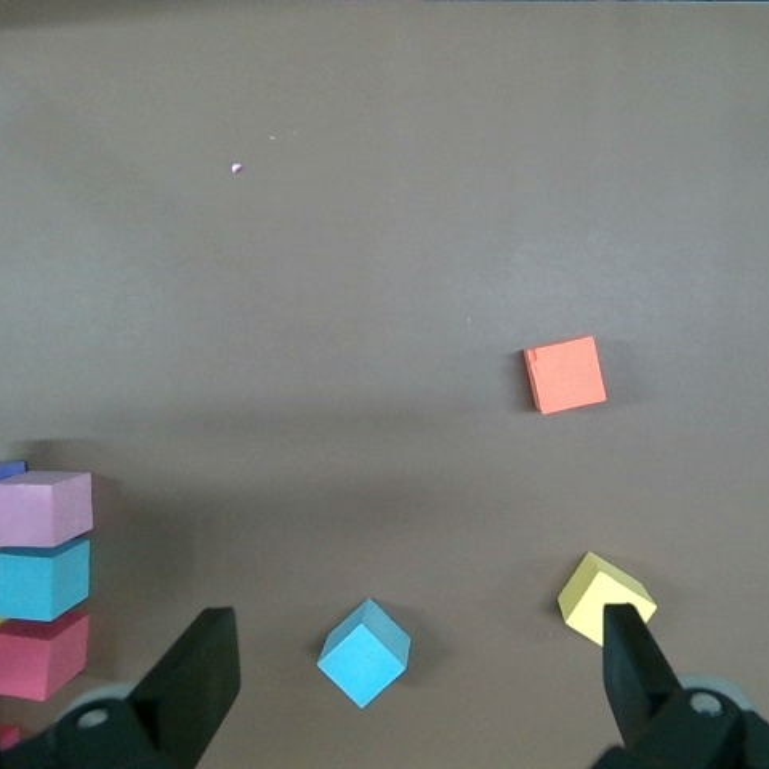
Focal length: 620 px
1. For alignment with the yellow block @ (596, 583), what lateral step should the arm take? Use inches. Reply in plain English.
Laterally, the yellow block @ (596, 583) lies away from the gripper tips by 5.4 inches right.
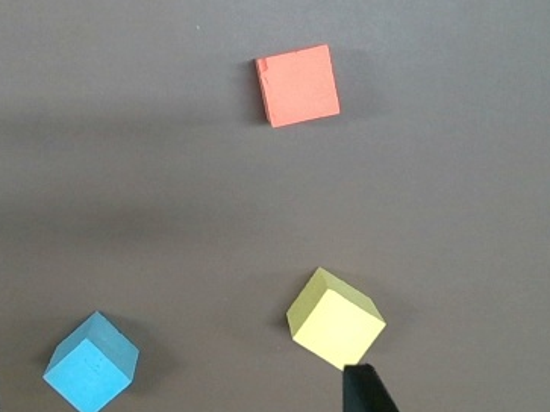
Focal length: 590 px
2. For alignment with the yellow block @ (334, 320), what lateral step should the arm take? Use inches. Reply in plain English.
Laterally, the yellow block @ (334, 320) lies away from the gripper tips by 4.9 inches right.
